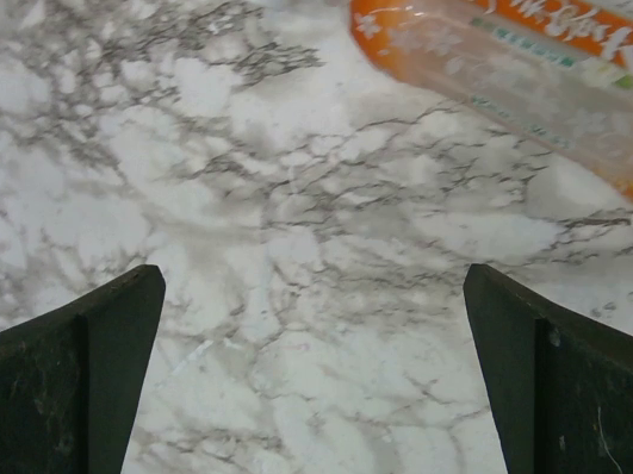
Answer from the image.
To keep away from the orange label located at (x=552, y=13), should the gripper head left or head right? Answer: left
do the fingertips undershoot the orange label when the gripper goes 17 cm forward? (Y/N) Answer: N
